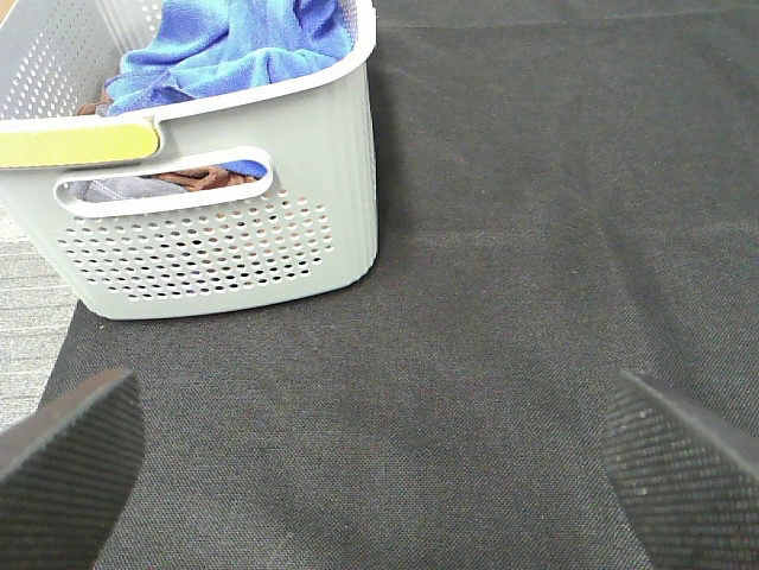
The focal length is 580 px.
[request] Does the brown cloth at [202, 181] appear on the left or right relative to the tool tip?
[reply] Left.
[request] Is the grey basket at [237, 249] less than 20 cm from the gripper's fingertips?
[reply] No.
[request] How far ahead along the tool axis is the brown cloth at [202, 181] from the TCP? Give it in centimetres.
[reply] 36 cm.
